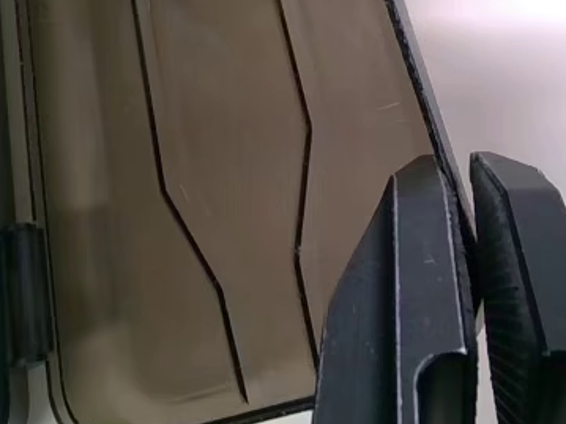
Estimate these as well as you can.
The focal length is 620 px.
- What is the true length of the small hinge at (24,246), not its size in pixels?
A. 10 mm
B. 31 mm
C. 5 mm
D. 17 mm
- B
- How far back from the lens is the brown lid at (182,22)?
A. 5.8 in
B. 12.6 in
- A
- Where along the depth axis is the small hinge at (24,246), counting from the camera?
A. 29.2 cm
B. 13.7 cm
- B
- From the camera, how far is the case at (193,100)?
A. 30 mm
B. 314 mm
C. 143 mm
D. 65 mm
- C
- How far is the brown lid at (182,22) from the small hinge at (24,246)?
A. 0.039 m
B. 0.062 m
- B
